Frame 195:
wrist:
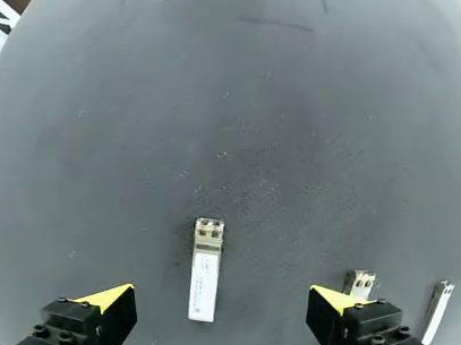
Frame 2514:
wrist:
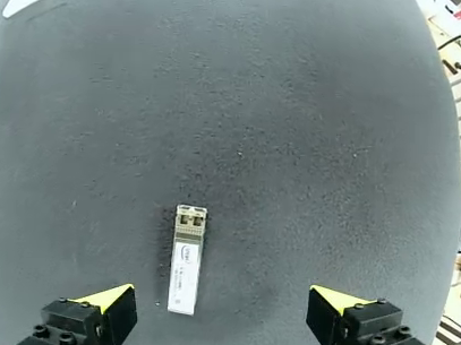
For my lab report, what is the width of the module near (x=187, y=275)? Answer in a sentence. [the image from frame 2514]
The true width of the module near (x=187, y=275) is 14 millimetres.
